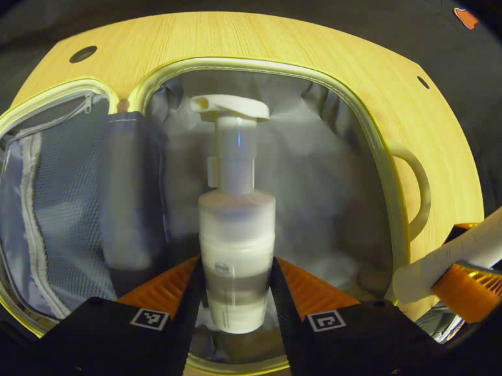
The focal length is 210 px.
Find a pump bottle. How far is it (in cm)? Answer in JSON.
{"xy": [234, 232], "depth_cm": 10.2}
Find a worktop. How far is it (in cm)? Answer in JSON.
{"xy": [239, 39], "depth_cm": 30.4}
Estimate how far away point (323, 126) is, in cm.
22.0
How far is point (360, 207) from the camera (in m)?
0.19
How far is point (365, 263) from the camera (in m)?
0.17
